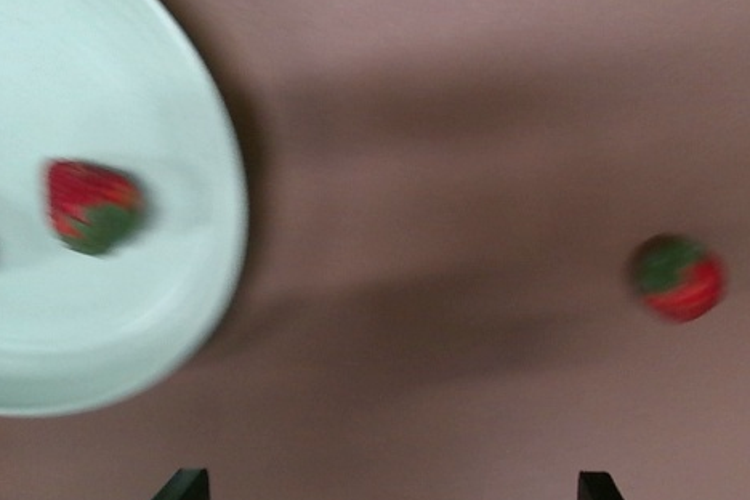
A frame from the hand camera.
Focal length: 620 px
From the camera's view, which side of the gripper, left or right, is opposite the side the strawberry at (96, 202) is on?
right
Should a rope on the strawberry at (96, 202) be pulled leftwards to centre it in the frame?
no
